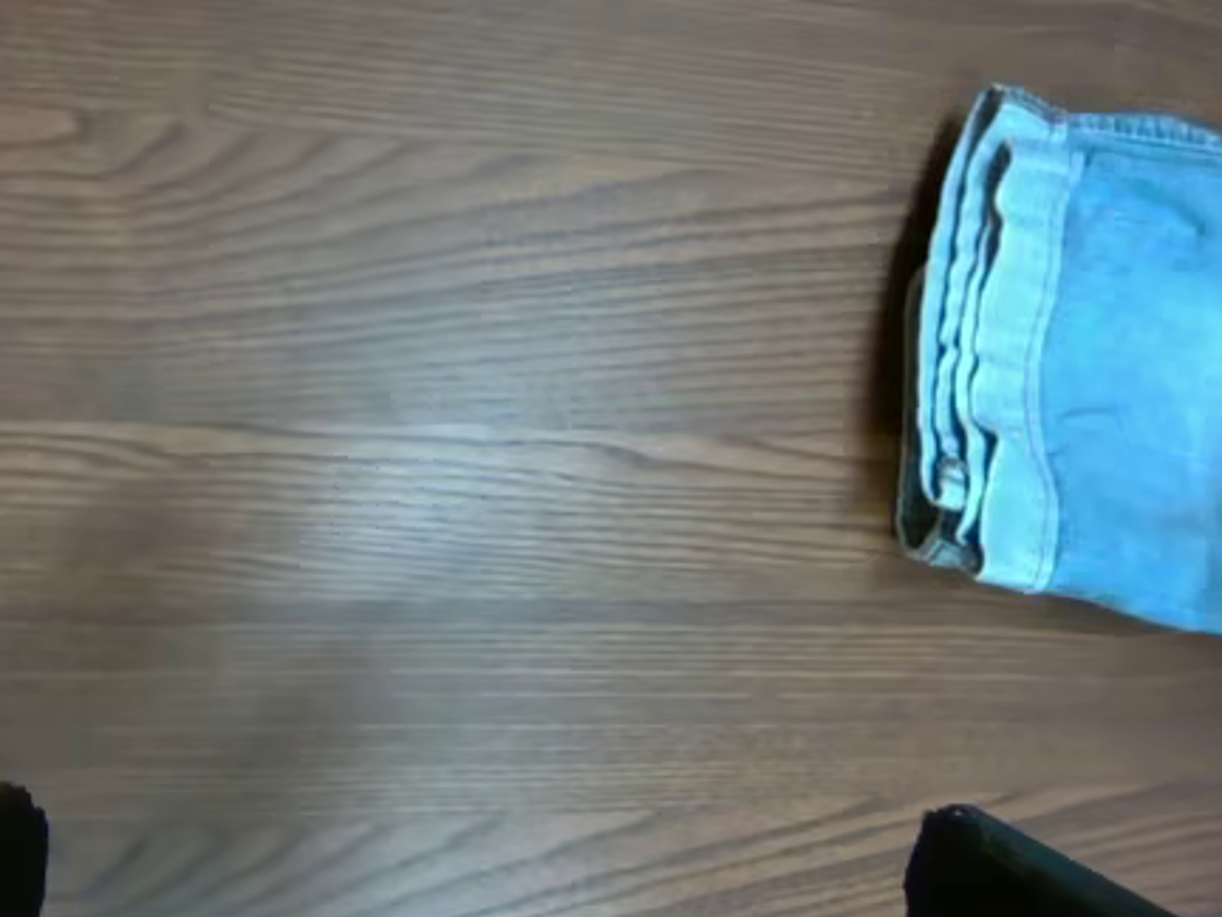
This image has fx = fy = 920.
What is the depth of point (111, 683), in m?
0.36
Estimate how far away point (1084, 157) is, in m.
0.40
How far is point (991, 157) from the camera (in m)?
0.40
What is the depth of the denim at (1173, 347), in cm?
41.5
